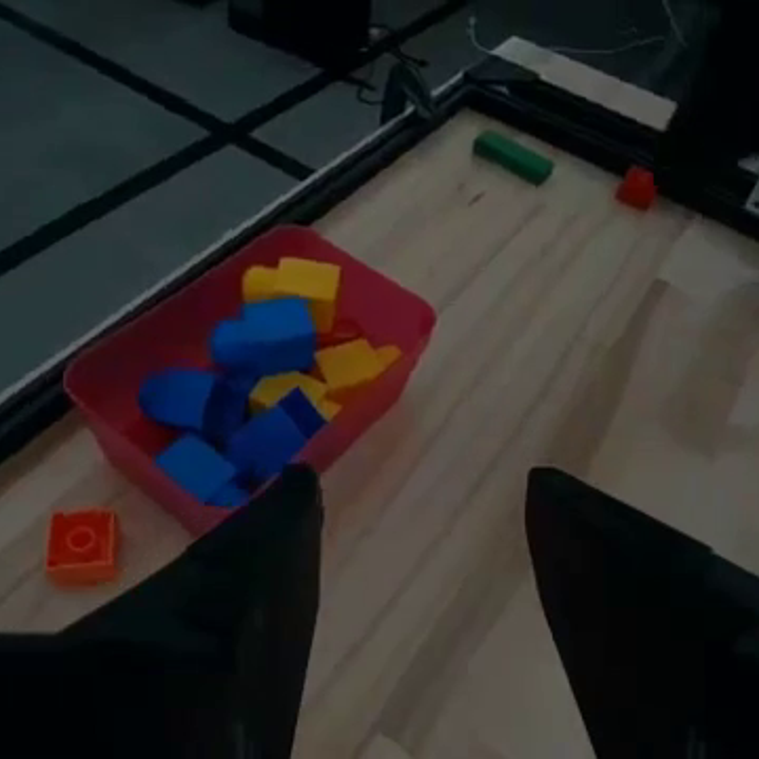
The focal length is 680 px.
To line the blue block at pixel (190,462) up with the gripper, the robot's other arm would have to move it in this image to the right.
Decreasing the gripper's distance from the orange square brick at pixel (83,530) requires a lateral move to the left.
